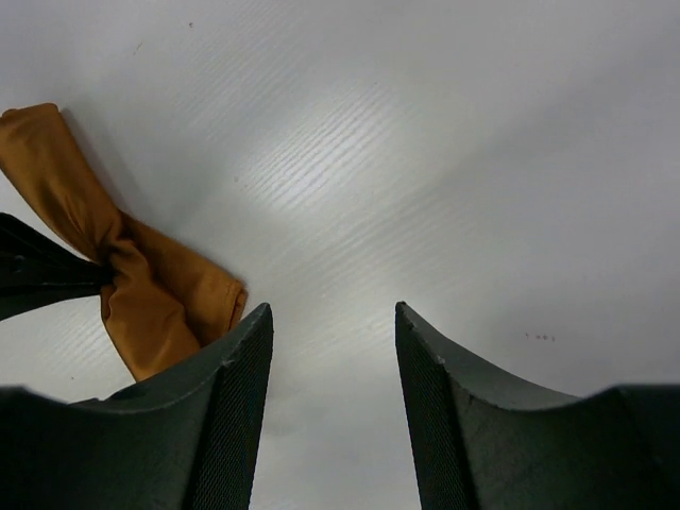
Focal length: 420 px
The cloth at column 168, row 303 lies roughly 0.17 m from the fingertips.
